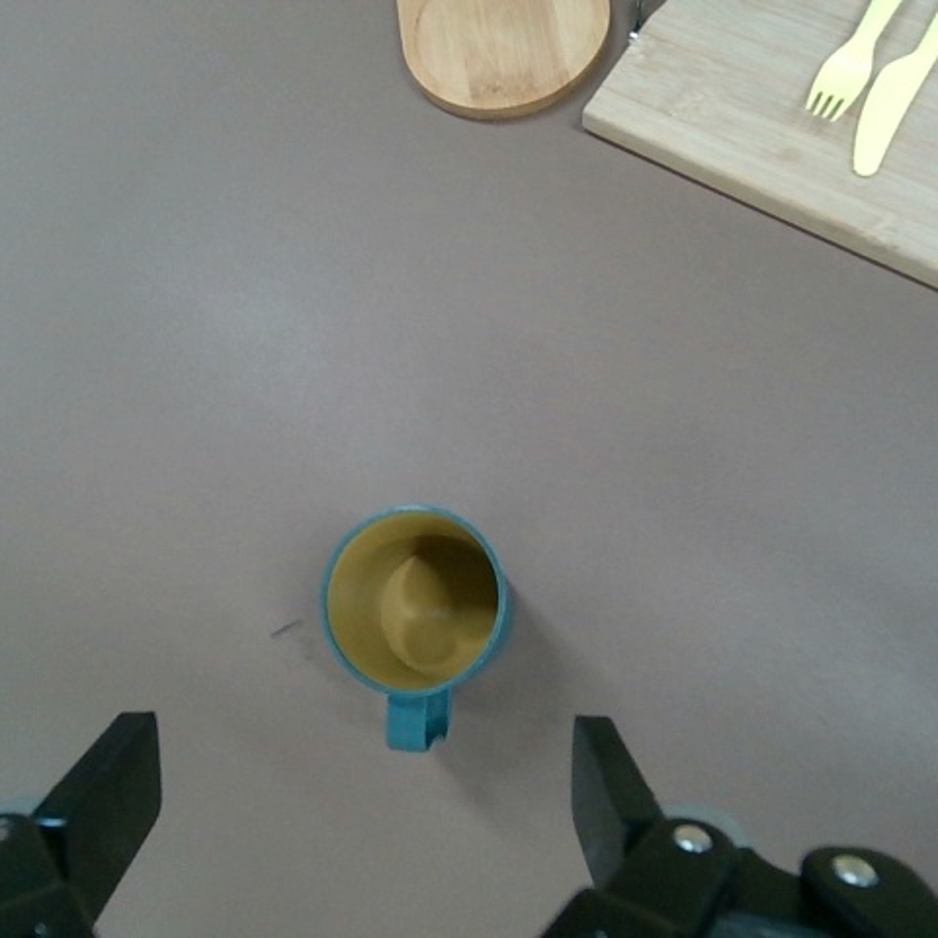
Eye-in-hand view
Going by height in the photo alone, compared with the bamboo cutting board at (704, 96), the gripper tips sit lower.
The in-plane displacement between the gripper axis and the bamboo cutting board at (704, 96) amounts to 18 centimeters to the right and 26 centimeters up.
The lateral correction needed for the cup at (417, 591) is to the right.
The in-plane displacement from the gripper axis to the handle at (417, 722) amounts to 1 centimeter to the right and 6 centimeters down.
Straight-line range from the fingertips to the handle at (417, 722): 17 centimeters.
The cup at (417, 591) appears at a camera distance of 43 centimeters.
